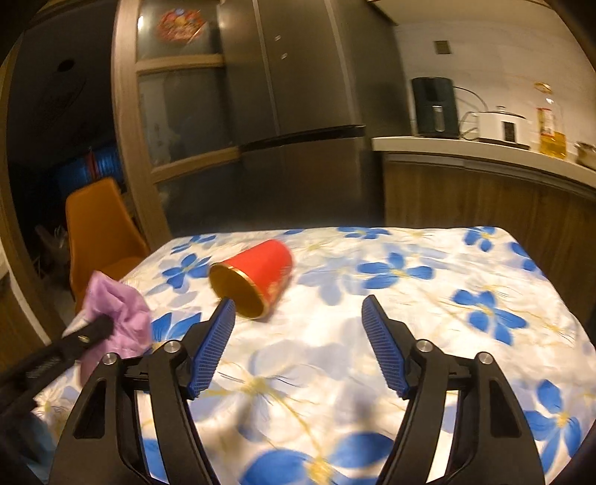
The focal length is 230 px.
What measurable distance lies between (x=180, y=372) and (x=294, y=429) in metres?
0.108

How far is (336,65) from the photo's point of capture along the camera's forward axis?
59.4 centimetres

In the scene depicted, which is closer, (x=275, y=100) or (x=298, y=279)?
(x=298, y=279)

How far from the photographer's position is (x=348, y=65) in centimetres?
59.2

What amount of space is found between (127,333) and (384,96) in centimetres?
110.3

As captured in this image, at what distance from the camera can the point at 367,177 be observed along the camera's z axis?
0.781 metres

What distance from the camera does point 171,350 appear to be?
70 millimetres

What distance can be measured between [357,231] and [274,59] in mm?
832

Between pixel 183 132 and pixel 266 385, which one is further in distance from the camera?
pixel 183 132

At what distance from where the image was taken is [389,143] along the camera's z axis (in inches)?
28.55

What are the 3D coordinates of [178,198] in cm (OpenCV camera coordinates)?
(-60.0, -23.4, 105.1)

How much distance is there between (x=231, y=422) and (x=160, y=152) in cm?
117.7

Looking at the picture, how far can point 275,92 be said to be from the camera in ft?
2.682

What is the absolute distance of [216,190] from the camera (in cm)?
120.5

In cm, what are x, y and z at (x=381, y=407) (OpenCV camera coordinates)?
(6.1, 11.5, 12.6)

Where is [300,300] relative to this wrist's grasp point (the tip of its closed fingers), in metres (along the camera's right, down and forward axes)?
(0.004, 0.026, 0.126)

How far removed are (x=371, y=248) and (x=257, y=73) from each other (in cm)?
96.9

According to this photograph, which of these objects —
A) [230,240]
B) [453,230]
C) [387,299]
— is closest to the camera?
[387,299]

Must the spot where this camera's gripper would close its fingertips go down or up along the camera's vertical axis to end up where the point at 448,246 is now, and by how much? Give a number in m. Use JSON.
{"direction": "up", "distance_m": 0.033}

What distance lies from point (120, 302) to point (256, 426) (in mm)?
141

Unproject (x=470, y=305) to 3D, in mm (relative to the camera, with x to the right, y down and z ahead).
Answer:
(191, 66, 193)

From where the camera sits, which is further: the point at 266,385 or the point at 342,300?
the point at 342,300

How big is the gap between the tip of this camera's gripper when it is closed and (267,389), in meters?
0.087

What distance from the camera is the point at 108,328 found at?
5.07 inches

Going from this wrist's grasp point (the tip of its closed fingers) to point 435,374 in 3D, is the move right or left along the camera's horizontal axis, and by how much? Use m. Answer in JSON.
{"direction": "right", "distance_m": 0.045}

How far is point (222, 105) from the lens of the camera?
111.0cm

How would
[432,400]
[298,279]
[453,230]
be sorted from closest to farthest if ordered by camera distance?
[432,400] < [298,279] < [453,230]
